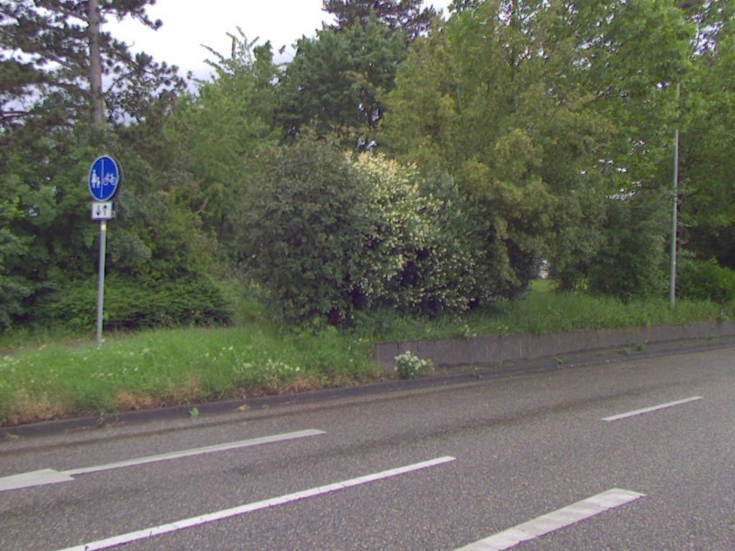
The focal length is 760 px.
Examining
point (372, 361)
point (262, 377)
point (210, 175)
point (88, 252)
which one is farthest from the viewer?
point (210, 175)

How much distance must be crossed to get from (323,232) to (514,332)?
466 cm

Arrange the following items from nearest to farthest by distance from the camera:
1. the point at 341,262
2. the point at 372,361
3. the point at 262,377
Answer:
the point at 262,377 → the point at 372,361 → the point at 341,262

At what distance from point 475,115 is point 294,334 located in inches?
292

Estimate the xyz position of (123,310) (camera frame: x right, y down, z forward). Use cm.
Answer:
(-589, 83, 1777)

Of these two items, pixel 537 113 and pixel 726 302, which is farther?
pixel 726 302

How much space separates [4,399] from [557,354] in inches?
446

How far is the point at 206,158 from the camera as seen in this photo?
29.1m

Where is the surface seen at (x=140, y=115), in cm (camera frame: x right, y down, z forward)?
(-737, -499, 2392)

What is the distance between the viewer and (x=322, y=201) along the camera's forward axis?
12048mm

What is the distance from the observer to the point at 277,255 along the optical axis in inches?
510

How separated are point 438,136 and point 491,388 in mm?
6449

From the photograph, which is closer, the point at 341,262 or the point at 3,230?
the point at 341,262

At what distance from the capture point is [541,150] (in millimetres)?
14939

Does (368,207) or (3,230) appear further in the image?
(3,230)

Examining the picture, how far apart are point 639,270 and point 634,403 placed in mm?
11390

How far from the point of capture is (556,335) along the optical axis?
638 inches

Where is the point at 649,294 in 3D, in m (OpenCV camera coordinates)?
(7.76, 0.51, 22.04)

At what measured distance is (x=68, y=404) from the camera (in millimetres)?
7920

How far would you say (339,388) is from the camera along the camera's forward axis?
1073 centimetres

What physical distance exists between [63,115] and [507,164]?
432 inches

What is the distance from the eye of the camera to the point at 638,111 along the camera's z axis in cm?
1862

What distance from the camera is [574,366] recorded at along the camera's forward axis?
14962 mm
